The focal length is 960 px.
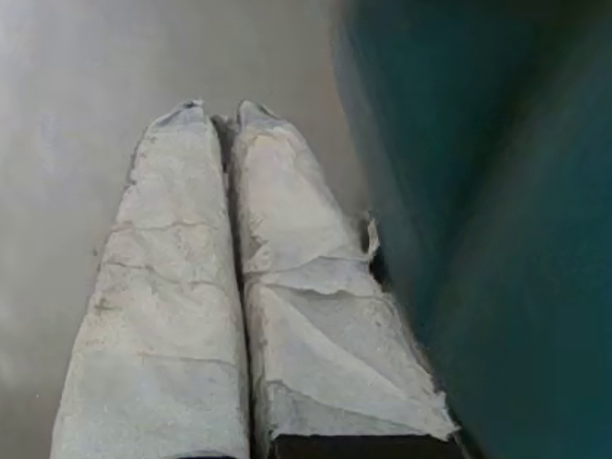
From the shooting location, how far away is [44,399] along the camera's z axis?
99.7cm

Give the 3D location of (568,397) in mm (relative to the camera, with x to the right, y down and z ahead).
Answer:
(77, 51, 312)

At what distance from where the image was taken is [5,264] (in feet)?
3.778

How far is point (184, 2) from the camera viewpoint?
1698 mm

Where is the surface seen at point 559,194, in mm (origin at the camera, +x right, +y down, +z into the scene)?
(65, -9, 269)

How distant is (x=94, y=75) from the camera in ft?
4.879

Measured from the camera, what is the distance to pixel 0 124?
1.364 meters

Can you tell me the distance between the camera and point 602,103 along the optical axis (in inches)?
9.69

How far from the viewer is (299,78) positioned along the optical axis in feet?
5.073

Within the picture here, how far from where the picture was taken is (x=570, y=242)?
0.899ft

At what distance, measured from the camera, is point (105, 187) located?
126.2 cm

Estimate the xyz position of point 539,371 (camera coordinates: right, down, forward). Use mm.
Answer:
(69, 43, 311)
